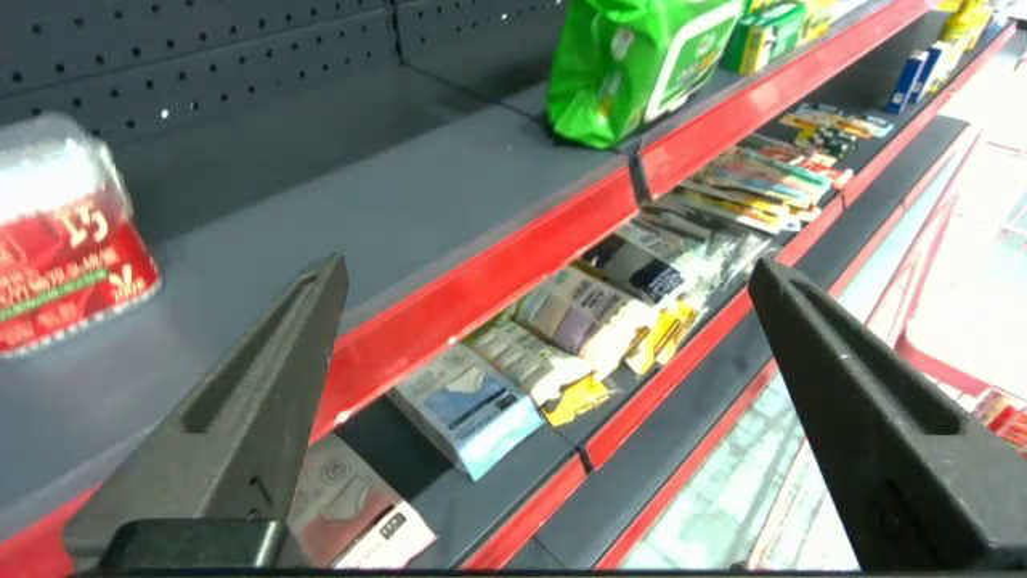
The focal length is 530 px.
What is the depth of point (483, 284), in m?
0.333
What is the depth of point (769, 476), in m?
1.208
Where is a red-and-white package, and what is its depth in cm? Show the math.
Pixel: (64, 225)
Opposite edges: (80, 126), (80, 328)
Size in the image = 328 - 126 = 202 px
Actual size ≈ 10.5 cm
Depth = focal length · actual size / size in the image = 530 · 10.5 / 202 = 27.5 cm
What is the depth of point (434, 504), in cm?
64.4
